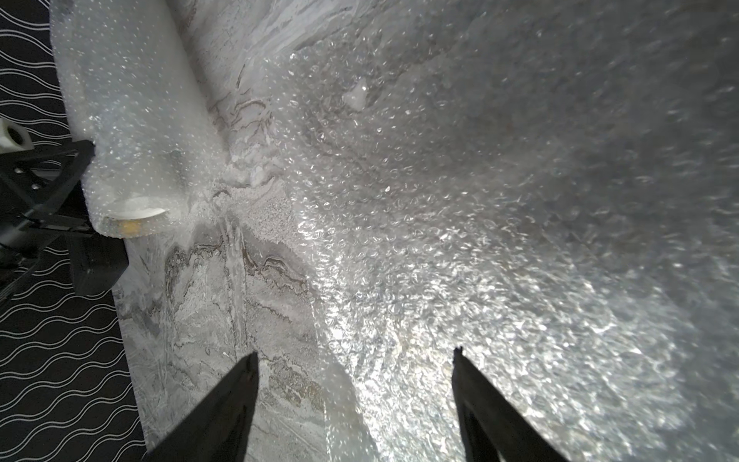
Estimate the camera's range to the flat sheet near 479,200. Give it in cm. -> 14.3 centimetres.
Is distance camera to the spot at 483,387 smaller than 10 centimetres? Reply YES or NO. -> YES.
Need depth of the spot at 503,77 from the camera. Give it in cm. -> 13.1 centimetres.
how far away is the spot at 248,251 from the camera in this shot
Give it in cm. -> 27.4 centimetres.
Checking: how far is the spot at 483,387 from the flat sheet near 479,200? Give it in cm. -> 9.2 centimetres.
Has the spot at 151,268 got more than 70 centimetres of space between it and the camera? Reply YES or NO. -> NO.
